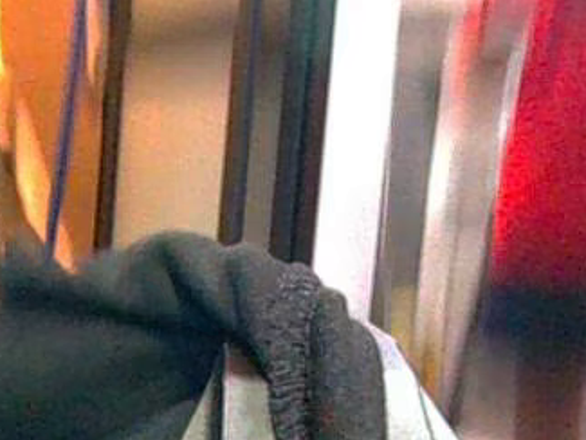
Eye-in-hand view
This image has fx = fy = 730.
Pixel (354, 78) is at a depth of 1.018 m.
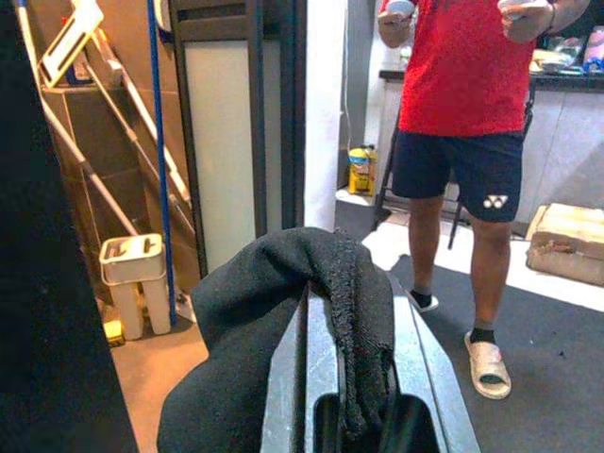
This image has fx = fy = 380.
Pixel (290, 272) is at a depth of 0.104 m.
